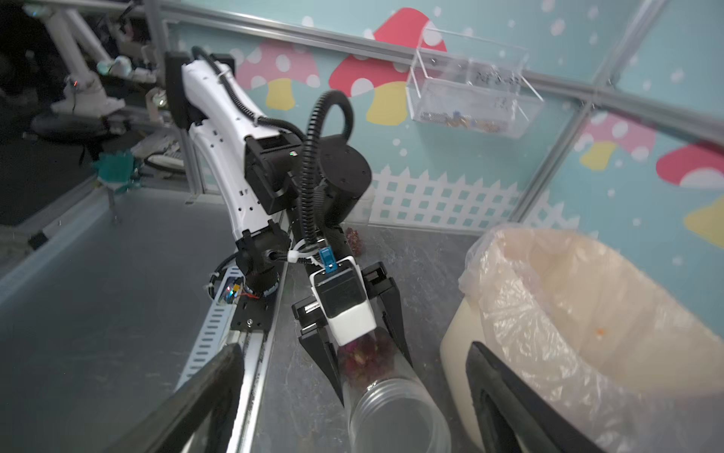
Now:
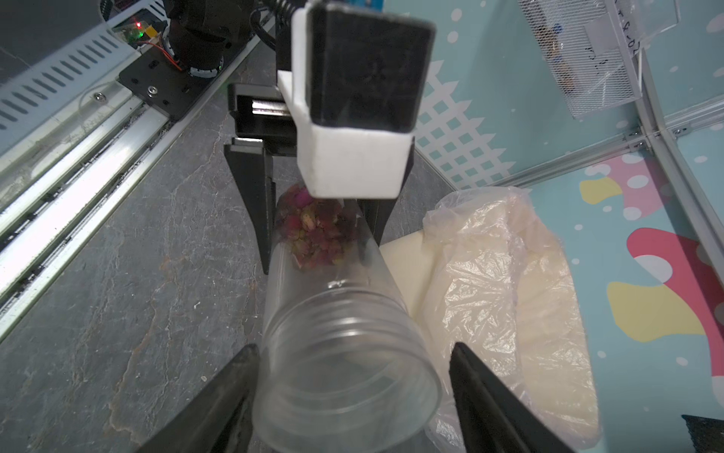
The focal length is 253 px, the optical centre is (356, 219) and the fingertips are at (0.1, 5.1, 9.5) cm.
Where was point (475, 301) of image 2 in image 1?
[516, 327]
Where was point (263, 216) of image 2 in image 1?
[331, 368]
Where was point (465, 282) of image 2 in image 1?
[502, 318]
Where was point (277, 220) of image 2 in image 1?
[340, 366]
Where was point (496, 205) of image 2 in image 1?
[489, 249]
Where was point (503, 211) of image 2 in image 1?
[497, 249]
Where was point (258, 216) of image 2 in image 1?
[329, 370]
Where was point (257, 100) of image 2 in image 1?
[306, 306]
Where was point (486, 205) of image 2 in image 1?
[484, 253]
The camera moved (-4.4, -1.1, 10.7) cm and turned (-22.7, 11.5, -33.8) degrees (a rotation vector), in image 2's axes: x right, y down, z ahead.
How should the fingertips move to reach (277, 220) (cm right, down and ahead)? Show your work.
Match in image 1: (340, 366)
Lens distortion: small, but non-square pixels can throw off triangulation
Depth ~ 16.0 cm
Right of the camera = (x - centre x) * depth / focal length = (277 - 356) * 16.0 / 253 = -5.0 cm
Down from the camera = (y - centre y) * depth / focal length = (220 - 219) * 16.0 / 253 = 0.1 cm
From the fingertips = (right, down, depth) - fingertips = (-5.0, 0.1, 16.0) - (0.1, 5.1, 9.5) = (-5.1, -5.0, 6.5) cm
If I closed now, would that point be between the fingertips? no
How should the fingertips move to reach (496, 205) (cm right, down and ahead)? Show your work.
Match in image 1: (489, 249)
Lens distortion: small
Without the rotation = (489, 249) rotated by (22.7, -11.5, 33.8) degrees = (423, 204)
Shift in x = 423 - 496 = -73 px
Pixels from centre = 423 - 356 = 67 px
Depth = (focal length * move right - pixels from centre * move ahead) / shift = (253 * (-4.4) - 67 * 10.7) / (-73) = (-1113.2 - 716.9) / (-73) = -1830.1 / (-73) = 25.1 cm
Right of the camera = (x - centre x) * depth / focal length = (496 - 356) * 25.1 / 253 = 13.9 cm
Down from the camera = (y - centre y) * depth / focal length = (205 - 219) * 25.1 / 253 = -1.4 cm
From the fingertips = (right, down, depth) - fingertips = (13.9, -1.4, 25.1) - (0.1, 5.1, 9.5) = (13.8, -6.5, 15.6) cm
If I closed now, would that point be between the fingertips? no
